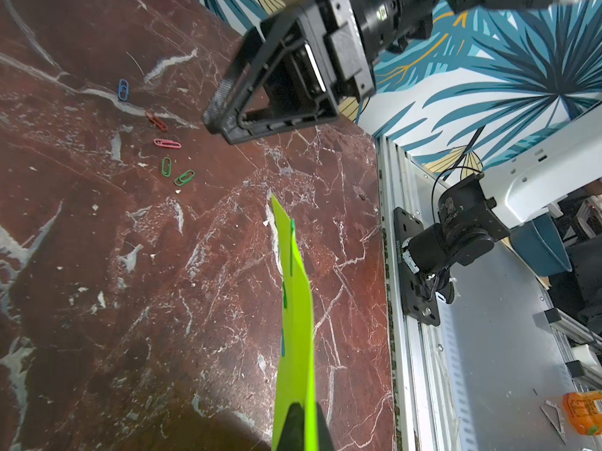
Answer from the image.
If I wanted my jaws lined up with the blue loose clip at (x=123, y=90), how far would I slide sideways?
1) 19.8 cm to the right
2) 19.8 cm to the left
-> 2
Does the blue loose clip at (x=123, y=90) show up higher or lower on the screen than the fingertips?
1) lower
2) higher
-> 2
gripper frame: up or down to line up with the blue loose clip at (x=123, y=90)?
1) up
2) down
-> 1
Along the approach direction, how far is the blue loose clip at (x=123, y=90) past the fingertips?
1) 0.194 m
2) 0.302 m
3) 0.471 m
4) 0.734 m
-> 2
